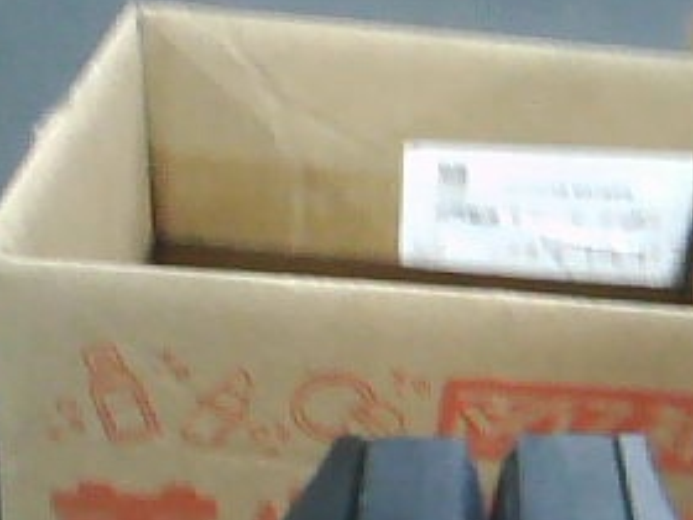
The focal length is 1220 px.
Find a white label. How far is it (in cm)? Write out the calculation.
Pixel: (548, 211)
Edge pixels: (545, 280), (553, 144)
Apparent span = sqrt((553 - 545)^2 + (280 - 144)^2) = 136 px
Real span ≈ 4.7 cm
Depth = focal length * real span / apparent span = 1220 * 4.7 / 136 = 42.2 cm
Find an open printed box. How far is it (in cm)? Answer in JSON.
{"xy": [199, 449], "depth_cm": 27.1}
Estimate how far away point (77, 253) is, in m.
0.319
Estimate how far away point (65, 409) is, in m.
0.265
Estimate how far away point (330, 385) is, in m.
0.266
